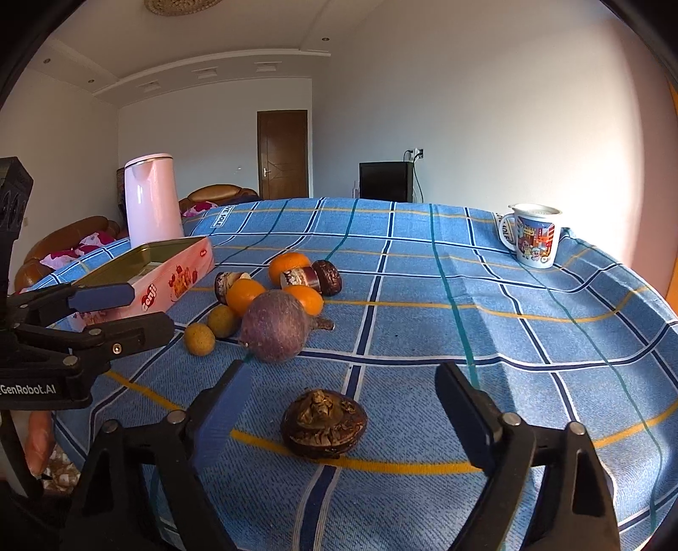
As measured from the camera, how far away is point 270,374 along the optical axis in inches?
6.36

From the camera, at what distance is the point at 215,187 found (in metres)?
3.413

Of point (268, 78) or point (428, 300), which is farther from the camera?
point (268, 78)

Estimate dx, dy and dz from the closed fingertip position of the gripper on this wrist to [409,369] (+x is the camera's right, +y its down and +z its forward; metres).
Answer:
(0.043, 0.014, 0.033)

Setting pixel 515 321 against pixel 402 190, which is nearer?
pixel 515 321

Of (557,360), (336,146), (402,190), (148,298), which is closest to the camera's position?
(557,360)

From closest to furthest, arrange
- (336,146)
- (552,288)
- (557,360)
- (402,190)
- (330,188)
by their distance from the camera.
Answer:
(557,360), (552,288), (402,190), (336,146), (330,188)

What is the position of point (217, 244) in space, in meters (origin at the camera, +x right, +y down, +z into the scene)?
(-0.239, -0.091, 0.455)

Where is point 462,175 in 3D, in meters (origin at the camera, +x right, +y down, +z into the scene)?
(0.710, -0.687, 1.311)

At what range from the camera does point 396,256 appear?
1.222ft

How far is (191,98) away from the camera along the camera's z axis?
287.4cm

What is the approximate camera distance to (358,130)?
2.406 meters

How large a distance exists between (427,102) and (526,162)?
886mm

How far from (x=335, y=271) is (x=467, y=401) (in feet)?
0.628

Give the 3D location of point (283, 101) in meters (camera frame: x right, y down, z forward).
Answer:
(-1.013, -3.281, 3.525)

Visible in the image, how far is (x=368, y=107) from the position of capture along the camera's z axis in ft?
6.831

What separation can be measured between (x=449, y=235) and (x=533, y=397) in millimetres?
368

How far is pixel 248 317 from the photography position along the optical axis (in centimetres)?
15.6

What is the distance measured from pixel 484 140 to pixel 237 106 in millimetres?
4037

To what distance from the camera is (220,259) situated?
1.230 feet

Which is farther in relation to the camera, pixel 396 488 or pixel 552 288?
pixel 552 288

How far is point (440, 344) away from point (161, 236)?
550mm

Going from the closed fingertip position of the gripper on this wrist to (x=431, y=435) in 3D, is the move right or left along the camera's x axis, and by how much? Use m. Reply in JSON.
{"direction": "right", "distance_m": 0.046}

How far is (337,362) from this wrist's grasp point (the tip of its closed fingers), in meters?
0.045

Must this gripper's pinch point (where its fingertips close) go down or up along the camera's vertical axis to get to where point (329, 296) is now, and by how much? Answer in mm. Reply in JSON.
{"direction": "up", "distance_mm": 32}

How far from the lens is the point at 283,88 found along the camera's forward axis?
339.4 centimetres

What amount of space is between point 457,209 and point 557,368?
1.328 ft
